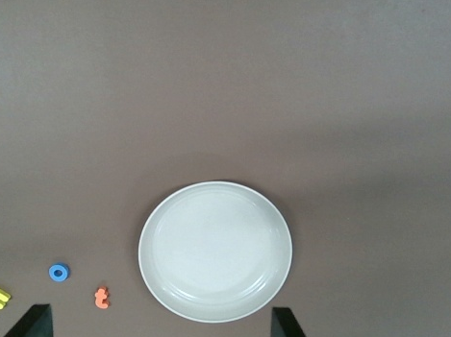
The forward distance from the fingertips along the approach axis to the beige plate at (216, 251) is 32.9 cm.
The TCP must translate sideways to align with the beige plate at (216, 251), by 5.0 cm right.
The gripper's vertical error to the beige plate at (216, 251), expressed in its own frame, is 7.4 cm down.
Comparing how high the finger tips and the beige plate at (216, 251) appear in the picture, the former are lower.
